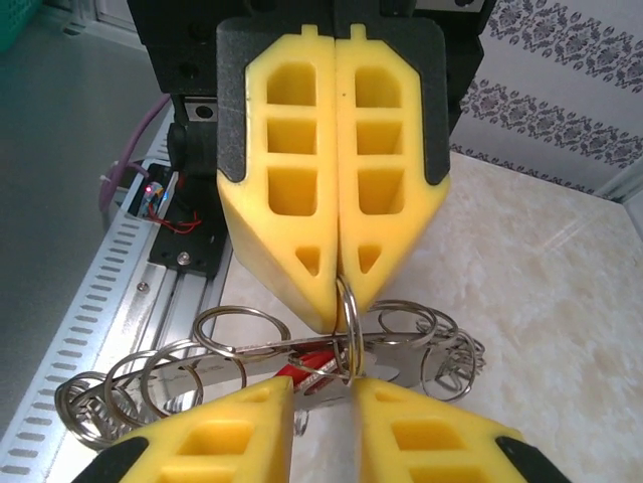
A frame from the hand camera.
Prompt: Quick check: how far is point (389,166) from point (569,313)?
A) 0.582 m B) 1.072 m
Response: A)

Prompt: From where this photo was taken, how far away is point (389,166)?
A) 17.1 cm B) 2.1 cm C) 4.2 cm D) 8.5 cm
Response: D)

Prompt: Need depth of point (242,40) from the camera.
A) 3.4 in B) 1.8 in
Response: A)

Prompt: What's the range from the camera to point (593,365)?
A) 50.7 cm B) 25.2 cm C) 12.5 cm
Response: A)

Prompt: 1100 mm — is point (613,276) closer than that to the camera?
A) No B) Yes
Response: B)

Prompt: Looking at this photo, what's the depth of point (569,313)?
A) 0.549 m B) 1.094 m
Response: A)

